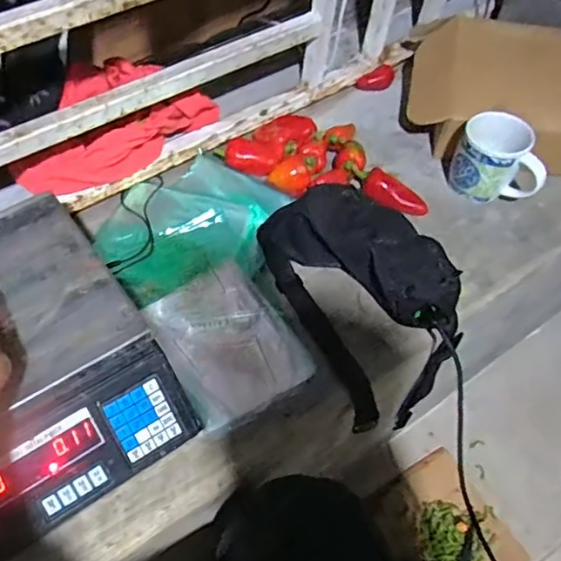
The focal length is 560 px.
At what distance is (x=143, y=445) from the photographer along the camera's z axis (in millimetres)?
515

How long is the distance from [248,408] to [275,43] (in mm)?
475

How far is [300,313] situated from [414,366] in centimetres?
15.9

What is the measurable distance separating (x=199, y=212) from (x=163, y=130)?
120 millimetres

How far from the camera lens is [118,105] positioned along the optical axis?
2.154ft

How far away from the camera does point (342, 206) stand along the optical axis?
677 mm

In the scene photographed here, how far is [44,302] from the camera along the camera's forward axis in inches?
20.06

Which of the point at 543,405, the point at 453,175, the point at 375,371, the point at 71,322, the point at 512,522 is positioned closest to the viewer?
the point at 71,322

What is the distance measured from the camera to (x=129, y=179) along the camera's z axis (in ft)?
2.43

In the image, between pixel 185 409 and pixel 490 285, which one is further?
pixel 490 285

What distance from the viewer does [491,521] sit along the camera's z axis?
0.96 meters

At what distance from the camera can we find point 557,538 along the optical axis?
0.96 meters

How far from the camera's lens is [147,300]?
2.134ft

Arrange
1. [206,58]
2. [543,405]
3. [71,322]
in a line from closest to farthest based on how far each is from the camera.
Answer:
[71,322], [206,58], [543,405]

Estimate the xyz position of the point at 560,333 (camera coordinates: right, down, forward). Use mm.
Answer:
(551, 110, 1183)

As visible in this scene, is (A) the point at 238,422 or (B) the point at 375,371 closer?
(A) the point at 238,422

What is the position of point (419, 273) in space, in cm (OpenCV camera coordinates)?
(14.9, -0.6, 63.8)

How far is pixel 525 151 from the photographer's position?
72.9 centimetres

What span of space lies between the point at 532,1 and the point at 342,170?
1.315 feet

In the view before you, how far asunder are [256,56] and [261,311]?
1.103 feet

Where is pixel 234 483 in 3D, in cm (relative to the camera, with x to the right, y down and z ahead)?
(-4.8, 20.5, 54.7)

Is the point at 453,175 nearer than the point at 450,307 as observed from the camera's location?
No

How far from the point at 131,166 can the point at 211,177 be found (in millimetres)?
109
